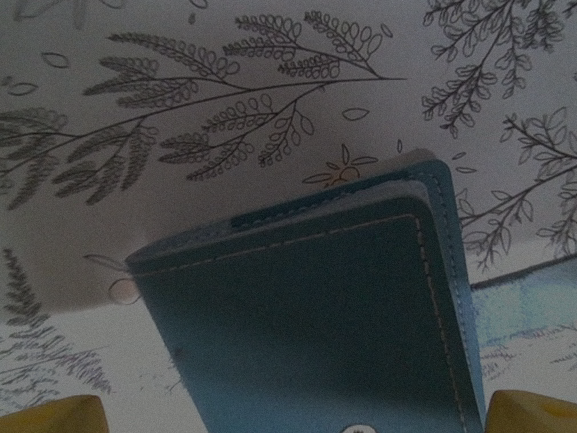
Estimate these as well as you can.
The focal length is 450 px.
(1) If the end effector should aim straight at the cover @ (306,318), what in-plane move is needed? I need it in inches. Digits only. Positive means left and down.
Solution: [-0.1, -0.8]
